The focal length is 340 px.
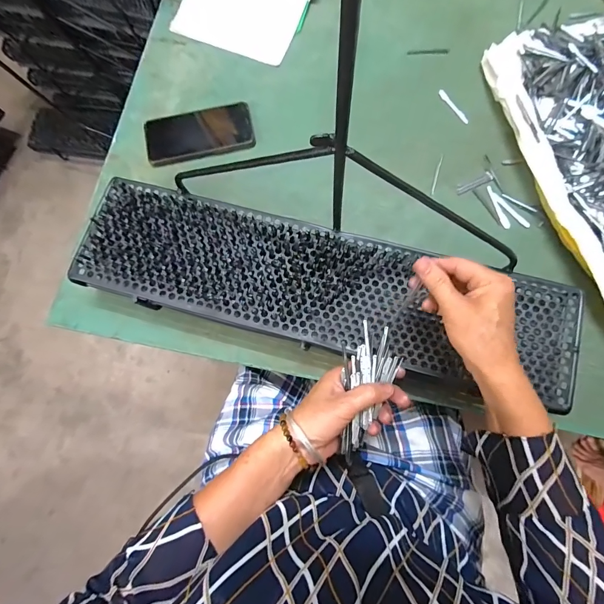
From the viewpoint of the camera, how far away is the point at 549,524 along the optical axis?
255 mm

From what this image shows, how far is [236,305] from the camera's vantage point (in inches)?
15.99

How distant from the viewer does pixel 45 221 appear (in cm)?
126.4

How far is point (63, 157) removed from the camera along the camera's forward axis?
1.226m

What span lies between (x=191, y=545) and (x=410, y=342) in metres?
0.288

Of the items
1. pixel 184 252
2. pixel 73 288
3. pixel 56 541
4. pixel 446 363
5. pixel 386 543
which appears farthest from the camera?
pixel 56 541

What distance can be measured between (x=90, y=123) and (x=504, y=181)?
143.0 cm

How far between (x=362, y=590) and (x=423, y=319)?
0.259 metres

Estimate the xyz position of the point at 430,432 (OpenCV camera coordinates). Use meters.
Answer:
(0.178, 0.178, 0.448)

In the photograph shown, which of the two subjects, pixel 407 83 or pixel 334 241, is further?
pixel 407 83

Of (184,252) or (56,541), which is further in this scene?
(56,541)

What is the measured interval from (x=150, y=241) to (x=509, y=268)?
0.436 metres

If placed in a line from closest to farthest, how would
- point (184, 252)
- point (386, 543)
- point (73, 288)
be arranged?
point (386, 543)
point (184, 252)
point (73, 288)

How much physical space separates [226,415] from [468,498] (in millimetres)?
358

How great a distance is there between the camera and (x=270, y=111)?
0.549m

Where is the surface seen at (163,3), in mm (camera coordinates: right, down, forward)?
(-234, -513, 598)

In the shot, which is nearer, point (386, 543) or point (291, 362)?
point (386, 543)

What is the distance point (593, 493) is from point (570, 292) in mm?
910

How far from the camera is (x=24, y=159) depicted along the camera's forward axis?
130.0 cm

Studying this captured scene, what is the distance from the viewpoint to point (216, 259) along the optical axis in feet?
1.381

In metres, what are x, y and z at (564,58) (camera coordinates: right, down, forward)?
(0.407, -0.377, 0.485)

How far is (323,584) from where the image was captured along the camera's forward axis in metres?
0.233

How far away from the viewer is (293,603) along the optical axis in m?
0.218
